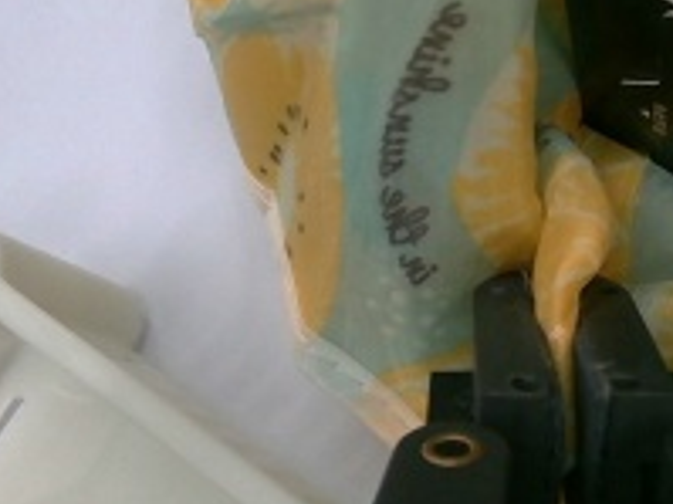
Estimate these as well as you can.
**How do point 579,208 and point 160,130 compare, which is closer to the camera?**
point 579,208

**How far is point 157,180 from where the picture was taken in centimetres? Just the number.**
16.5

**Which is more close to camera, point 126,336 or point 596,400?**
point 596,400

